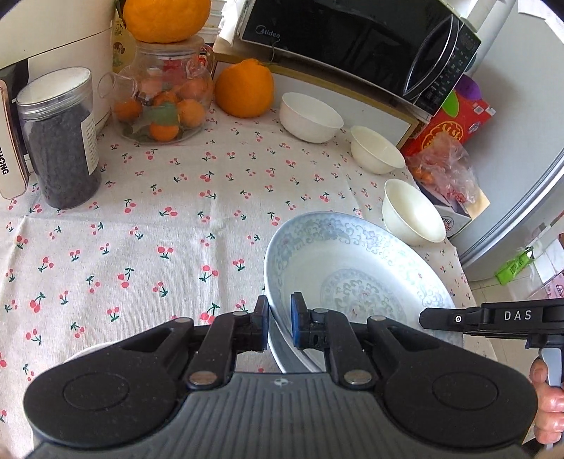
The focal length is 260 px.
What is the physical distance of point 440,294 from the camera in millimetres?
198

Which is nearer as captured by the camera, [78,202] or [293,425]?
[293,425]

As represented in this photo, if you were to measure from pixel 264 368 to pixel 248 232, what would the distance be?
0.131 m

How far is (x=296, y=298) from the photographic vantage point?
13.1 centimetres

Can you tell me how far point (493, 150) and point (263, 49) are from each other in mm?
792

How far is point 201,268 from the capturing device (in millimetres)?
215

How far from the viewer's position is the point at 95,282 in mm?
172

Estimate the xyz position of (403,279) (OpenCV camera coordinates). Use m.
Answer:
(0.116, 0.037, 0.224)

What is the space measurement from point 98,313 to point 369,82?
527mm

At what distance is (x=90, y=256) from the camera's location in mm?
182

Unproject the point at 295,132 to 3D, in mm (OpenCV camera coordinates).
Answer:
(25, -168, 389)

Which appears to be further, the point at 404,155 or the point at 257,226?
the point at 404,155

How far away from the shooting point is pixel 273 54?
0.402 metres

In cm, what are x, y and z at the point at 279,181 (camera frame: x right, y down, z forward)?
(-0.1, -7.3, 32.3)

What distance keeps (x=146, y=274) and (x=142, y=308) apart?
0.029 meters

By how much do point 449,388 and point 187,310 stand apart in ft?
0.603

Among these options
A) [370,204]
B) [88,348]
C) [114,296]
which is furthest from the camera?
[370,204]

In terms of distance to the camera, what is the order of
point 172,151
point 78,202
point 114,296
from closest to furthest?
point 114,296
point 78,202
point 172,151

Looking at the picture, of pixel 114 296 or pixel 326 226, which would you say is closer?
pixel 114 296

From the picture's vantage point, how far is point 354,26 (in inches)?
12.46

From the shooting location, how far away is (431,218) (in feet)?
1.164

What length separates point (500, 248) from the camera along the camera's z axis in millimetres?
693
